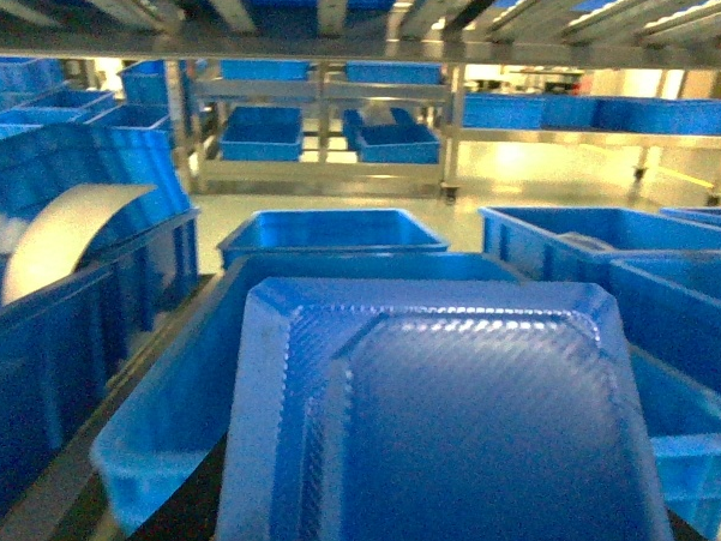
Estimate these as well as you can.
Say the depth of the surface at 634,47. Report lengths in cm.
roughly 91.2 cm
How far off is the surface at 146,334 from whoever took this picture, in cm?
roughly 73.5 cm
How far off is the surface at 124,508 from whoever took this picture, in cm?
roughly 21.4 cm
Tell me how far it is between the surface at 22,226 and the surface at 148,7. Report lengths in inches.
roughly 15.7 in
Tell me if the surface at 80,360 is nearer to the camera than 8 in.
no
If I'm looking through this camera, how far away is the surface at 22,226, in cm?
roughly 60.6 cm
